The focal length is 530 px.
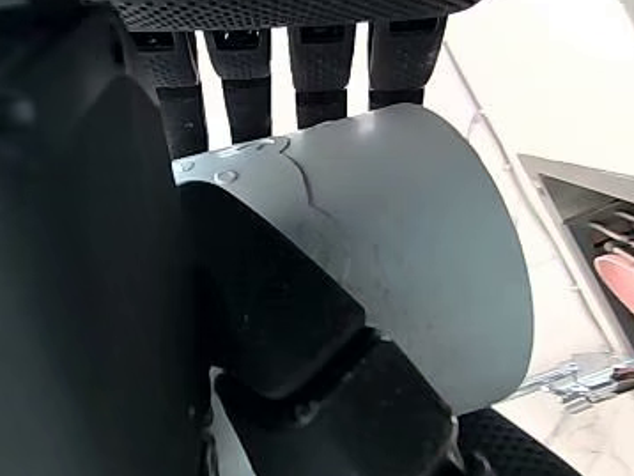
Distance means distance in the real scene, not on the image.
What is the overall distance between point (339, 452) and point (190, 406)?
2.1 centimetres

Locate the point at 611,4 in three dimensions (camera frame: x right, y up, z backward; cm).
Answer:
(16.1, 12.8, -29.4)

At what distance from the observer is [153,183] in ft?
0.208

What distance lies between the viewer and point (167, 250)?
0.224 ft

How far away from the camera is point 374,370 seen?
7.9cm

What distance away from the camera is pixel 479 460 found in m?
0.089

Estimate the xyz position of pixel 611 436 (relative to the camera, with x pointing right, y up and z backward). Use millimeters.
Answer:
(442, -295, -882)

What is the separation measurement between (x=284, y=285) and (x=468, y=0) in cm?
5.2

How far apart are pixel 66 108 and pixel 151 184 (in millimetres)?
17

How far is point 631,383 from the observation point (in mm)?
727

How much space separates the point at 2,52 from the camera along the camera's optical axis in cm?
4.4

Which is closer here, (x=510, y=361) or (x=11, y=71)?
(x=11, y=71)

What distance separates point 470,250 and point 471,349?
19mm

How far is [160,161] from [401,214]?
5.3 cm

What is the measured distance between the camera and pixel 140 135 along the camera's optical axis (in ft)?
0.198

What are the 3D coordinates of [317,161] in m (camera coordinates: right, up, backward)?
(0.000, 0.016, -0.110)

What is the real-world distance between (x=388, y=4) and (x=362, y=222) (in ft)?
0.133

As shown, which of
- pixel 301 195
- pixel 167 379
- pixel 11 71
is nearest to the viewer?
pixel 11 71

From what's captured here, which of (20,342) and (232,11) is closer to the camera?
(20,342)

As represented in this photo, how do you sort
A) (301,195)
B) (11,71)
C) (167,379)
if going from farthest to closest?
(301,195)
(167,379)
(11,71)

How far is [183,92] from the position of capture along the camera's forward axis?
0.130 metres

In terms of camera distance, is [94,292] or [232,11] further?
[232,11]

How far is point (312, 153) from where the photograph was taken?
0.112 m
